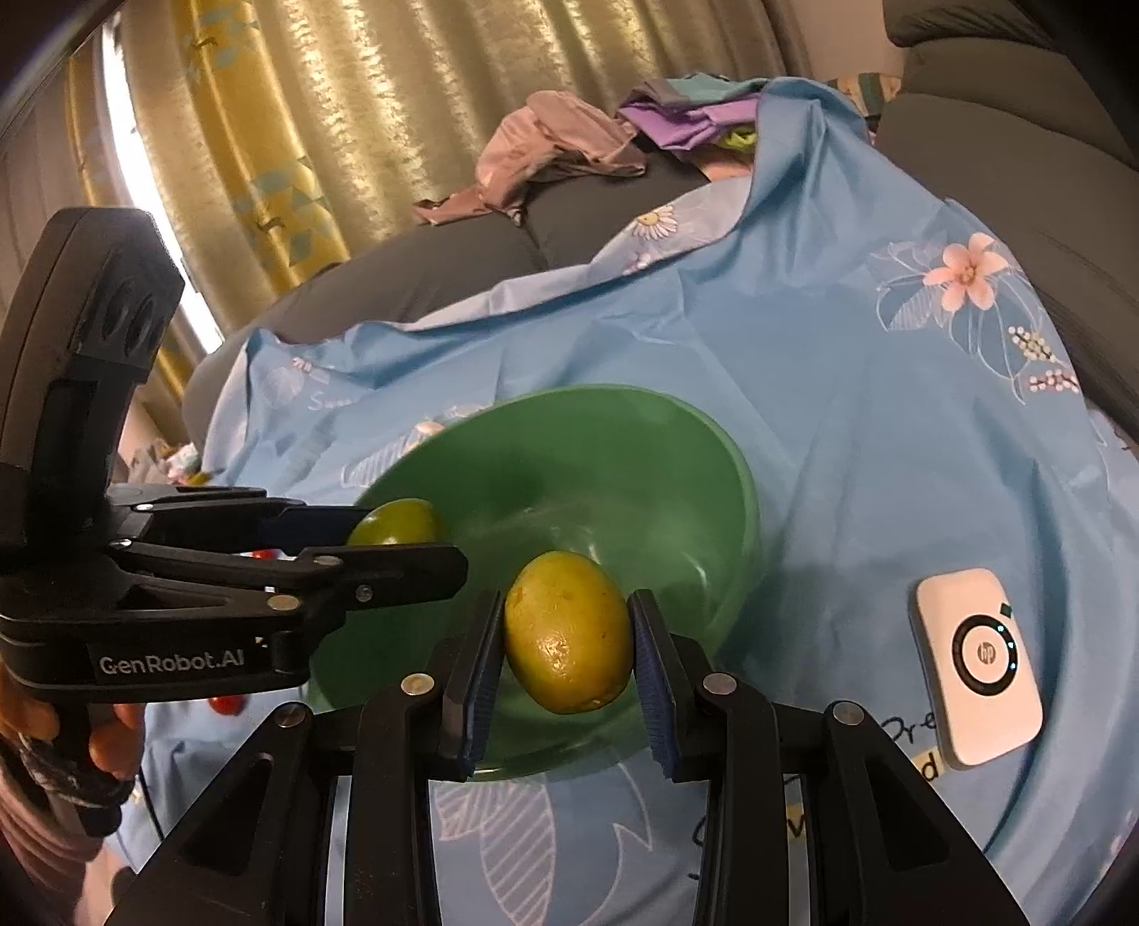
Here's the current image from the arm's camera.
1. Which is farther from the spot the photo was taken from, the yellow-green fruit near (567, 625) or the green bowl?
green bowl
2. Wider than 19 millimeters? I mean the yellow-green fruit near (567, 625). Answer yes or no.
yes
